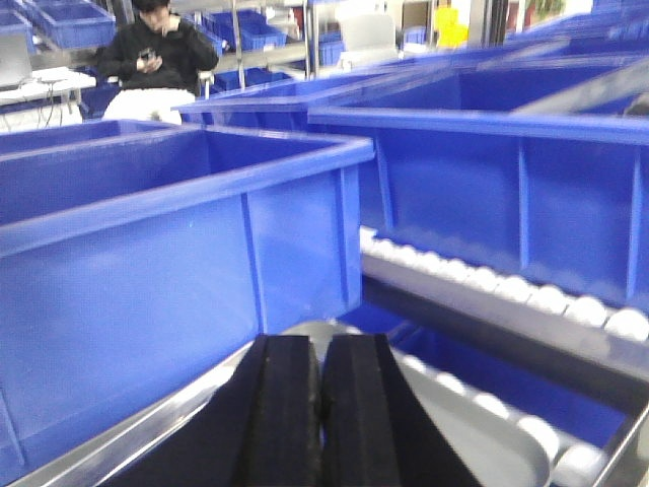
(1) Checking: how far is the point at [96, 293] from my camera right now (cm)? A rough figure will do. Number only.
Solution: 34
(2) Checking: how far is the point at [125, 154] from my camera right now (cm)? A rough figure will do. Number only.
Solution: 71
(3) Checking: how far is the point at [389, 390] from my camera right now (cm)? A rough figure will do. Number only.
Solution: 9
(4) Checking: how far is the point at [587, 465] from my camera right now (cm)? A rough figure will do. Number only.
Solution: 32
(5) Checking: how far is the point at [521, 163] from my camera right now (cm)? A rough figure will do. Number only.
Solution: 49
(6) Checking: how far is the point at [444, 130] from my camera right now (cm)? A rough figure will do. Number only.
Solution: 53
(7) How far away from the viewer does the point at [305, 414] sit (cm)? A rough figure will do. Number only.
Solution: 8
